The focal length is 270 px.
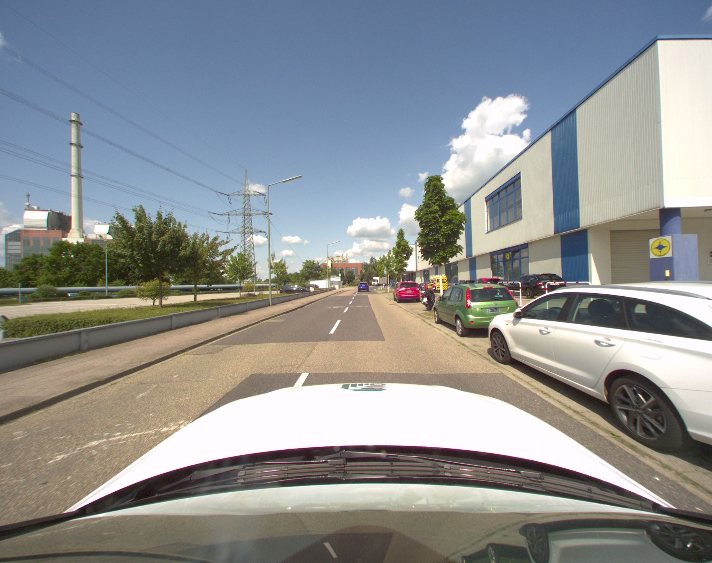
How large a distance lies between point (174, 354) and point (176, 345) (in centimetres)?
71

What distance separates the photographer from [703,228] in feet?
45.2

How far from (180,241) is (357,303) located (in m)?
13.2

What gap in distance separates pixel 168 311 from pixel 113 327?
2.99 meters

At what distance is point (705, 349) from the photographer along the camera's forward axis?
211 centimetres

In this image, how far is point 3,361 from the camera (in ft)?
16.9

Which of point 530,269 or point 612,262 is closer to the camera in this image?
point 612,262

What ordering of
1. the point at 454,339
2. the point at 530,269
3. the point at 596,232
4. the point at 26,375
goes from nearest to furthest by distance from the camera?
the point at 26,375 < the point at 454,339 < the point at 596,232 < the point at 530,269

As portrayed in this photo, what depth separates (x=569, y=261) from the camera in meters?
15.7

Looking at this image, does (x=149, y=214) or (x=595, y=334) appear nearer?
(x=595, y=334)

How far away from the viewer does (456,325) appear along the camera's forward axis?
799 cm

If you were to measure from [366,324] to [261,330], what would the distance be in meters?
3.76

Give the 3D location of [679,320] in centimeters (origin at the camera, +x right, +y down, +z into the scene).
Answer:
(285, 34, 234)

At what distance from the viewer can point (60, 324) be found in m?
8.36

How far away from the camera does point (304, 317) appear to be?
13157 mm

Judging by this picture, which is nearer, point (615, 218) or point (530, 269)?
point (615, 218)

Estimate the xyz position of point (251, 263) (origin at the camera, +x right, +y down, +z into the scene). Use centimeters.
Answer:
(-884, -149, 2305)

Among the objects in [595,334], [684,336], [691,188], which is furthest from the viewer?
[691,188]

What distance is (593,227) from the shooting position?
14.0 m

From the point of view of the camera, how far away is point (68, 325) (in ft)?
27.6

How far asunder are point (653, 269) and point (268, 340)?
1518 cm

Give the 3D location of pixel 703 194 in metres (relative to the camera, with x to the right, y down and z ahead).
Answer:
(13.39, -3.31, 10.23)

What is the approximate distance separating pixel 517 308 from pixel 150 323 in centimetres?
1009
